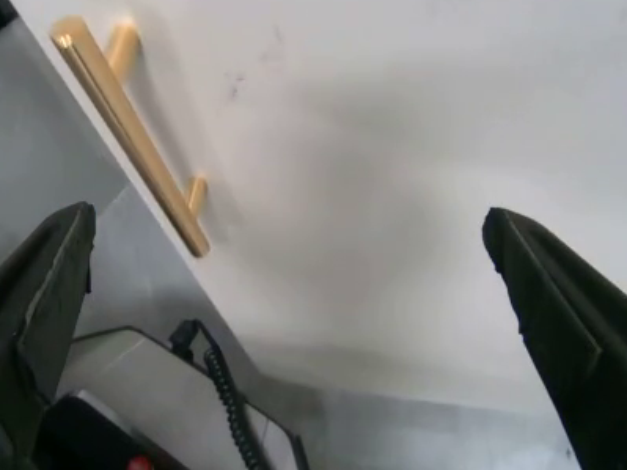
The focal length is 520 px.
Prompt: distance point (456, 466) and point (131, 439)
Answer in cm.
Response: Roughly 41.6 cm

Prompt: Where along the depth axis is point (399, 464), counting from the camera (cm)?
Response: Roughly 69.8 cm

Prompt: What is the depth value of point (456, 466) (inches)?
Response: Roughly 26.9 in

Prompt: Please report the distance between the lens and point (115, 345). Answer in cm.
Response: Roughly 64.3 cm

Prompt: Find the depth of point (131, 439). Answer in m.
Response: Roughly 0.609 m

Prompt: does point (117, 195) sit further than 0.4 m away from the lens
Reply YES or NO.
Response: YES

